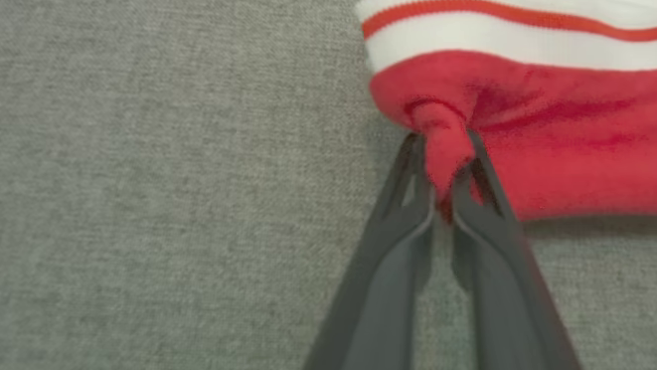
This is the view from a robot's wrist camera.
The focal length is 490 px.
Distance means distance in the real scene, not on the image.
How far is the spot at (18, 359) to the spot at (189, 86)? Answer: The distance is about 69 mm.
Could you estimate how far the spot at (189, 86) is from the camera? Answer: I'd say 134 mm.
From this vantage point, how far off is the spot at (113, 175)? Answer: Maybe 126 mm.
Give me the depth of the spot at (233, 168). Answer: I'd estimate 126 mm.
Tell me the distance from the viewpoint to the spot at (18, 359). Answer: It's roughly 113 mm from the lens.
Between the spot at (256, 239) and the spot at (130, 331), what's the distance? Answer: My estimate is 31 mm.
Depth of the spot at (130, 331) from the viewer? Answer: Around 114 mm.
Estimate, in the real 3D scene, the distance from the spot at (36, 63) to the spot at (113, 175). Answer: Somewhere around 40 mm.
